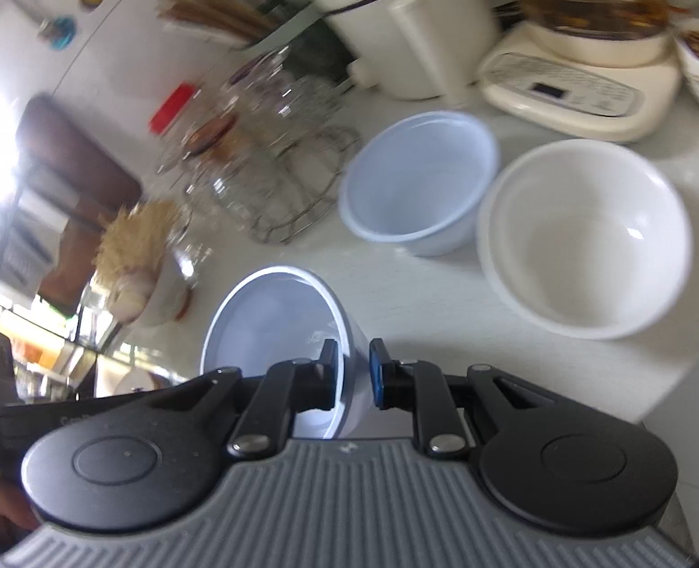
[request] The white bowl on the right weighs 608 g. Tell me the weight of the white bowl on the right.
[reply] The white bowl on the right weighs 608 g.
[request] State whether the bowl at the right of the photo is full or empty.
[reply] Empty
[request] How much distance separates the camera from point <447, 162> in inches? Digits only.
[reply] 10.1
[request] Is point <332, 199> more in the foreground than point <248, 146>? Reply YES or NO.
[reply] NO.
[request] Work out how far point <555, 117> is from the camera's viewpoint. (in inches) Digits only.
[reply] 7.1
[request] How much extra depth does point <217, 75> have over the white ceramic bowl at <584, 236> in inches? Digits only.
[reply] 8.4
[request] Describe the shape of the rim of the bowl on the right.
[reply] The rim of the bowl is round.
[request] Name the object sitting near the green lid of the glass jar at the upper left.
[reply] The jar's lid is red, not green; a wire rack is near it.
